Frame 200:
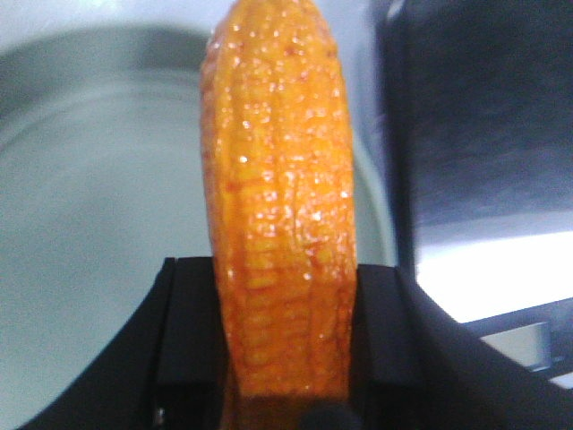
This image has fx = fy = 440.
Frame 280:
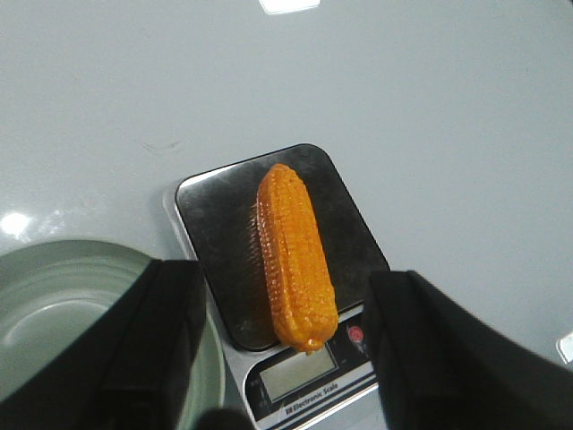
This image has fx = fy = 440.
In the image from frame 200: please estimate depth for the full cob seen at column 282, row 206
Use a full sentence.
The full cob seen at column 282, row 206 lies at roughly 0.090 m from the camera.
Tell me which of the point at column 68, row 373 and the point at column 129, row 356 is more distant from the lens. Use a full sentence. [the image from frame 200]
Given the point at column 68, row 373 and the point at column 129, row 356, the farther one from the lens is the point at column 68, row 373.
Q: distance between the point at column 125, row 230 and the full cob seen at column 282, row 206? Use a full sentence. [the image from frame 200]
The vector from the point at column 125, row 230 to the full cob seen at column 282, row 206 has a length of 0.107 m.
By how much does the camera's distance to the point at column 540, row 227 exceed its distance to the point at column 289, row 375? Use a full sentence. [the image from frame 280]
Relative to the point at column 289, row 375, the point at column 540, row 227 is further back by 0.133 m.
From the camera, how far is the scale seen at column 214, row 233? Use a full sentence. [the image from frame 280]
The scale seen at column 214, row 233 has a depth from the camera of 0.321 m.
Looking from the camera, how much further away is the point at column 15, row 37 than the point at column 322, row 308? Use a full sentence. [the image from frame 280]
The extra depth of the point at column 15, row 37 over the point at column 322, row 308 is 0.125 m.
